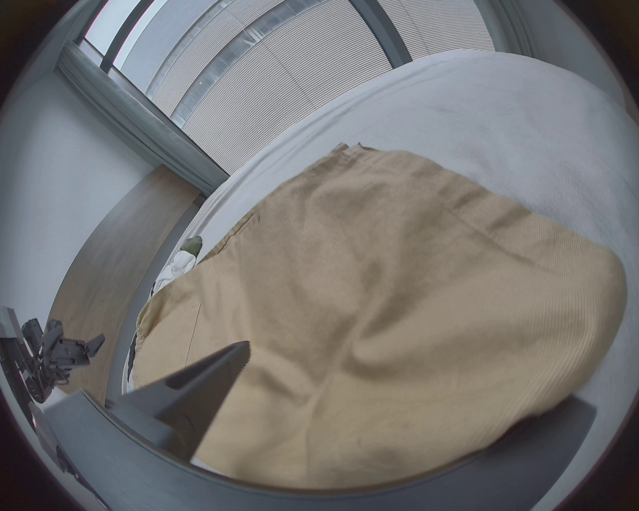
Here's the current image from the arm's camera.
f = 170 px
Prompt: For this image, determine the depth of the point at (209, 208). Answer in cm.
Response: about 67.9 cm

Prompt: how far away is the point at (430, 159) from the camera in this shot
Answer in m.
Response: about 0.105 m

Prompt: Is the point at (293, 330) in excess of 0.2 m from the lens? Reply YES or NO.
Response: NO

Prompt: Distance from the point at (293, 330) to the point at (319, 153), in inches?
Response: about 9.9 in

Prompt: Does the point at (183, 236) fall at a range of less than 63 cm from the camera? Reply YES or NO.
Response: NO

